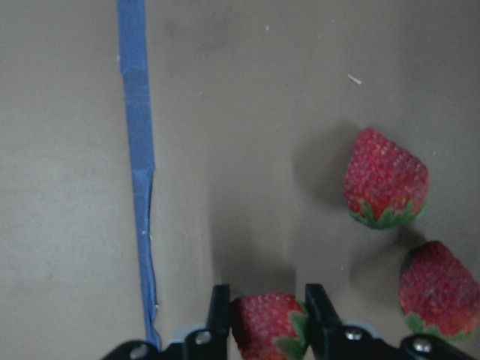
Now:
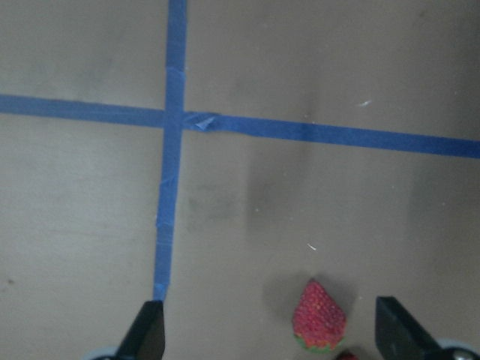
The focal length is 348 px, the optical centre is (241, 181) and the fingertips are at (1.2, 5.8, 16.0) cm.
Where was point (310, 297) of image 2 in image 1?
[367, 145]
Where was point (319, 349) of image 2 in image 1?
[397, 214]
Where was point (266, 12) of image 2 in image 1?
out of view
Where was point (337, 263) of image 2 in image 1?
[395, 103]
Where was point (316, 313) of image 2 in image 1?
[382, 160]
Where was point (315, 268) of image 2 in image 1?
[364, 114]
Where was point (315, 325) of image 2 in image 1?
[383, 175]
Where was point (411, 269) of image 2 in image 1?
out of view
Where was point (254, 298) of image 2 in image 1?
[283, 175]
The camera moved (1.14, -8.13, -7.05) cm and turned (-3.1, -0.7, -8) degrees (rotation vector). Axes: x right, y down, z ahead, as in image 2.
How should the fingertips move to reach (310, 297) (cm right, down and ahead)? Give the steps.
In image 1: (367, 145)
Lens distortion: small
Corrected for the turn = (367, 145) rotated by (3.1, 0.7, 8) degrees = (378, 144)
Disparity in y = 144 - 297 = -153 px
Pixels from centre = 144 - 181 = -37 px
Depth = (focal length * move down - pixels from centre * move ahead) / disparity = (348 * (-8.13) - (-37) * (-7.05)) / (-153) = (-2829.24 - 260.85) / (-153) = -3090.09 / (-153) = 20.2 cm
Right of the camera = (x - centre x) * depth / focal length = (310 - 241) * 20.2 / 348 = 4.0 cm
Down from the camera = (y - centre y) * depth / focal length = (297 - 181) * 20.2 / 348 = 6.7 cm
From the fingertips = (right, down, depth) - fingertips = (4.0, 6.7, 20.2) - (1.2, 5.8, 16.0) = (2.8, 0.9, 4.2) cm
Between the fingers? no
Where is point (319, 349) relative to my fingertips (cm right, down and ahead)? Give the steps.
In image 1: (397, 214)
Lens distortion: small
Corrected for the turn = (397, 214) rotated by (3.1, 0.7, 8) degrees = (396, 217)
Disparity in y = 217 - 349 = -132 px
Pixels from centre = 217 - 181 = 36 px
Depth = (focal length * move down - pixels from centre * move ahead) / disparity = (348 * (-8.13) - 36 * (-7.05)) / (-132) = (-2829.24 - (-253.8)) / (-132) = -2575.44 / (-132) = 19.5 cm
Right of the camera = (x - centre x) * depth / focal length = (319 - 241) * 19.5 / 348 = 4.4 cm
Down from the camera = (y - centre y) * depth / focal length = (349 - 181) * 19.5 / 348 = 9.4 cm
From the fingertips = (right, down, depth) - fingertips = (4.4, 9.4, 19.5) - (1.2, 5.8, 16.0) = (3.2, 3.6, 3.5) cm
Between the fingers? no
